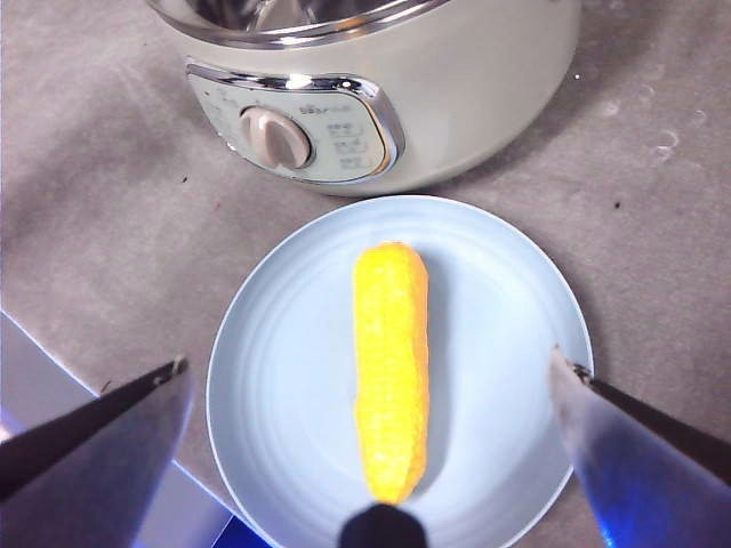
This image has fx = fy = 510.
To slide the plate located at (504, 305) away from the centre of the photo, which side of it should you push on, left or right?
left
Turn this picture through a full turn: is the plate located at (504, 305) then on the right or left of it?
right
